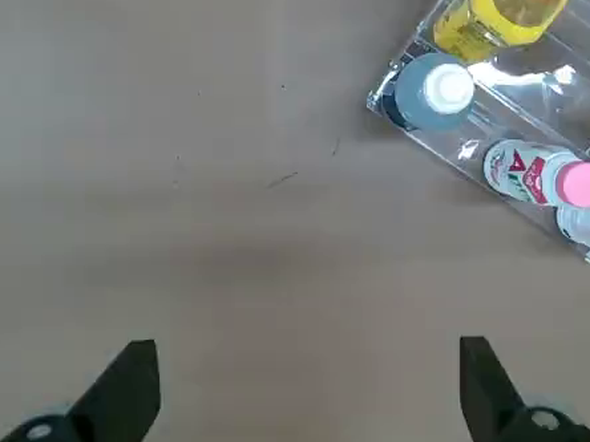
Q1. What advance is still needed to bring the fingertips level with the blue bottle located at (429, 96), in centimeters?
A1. 26.3 cm

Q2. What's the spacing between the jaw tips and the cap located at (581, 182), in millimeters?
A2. 353 mm

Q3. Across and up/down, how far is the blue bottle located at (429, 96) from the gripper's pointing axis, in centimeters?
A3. right 7.7 cm and up 7.7 cm

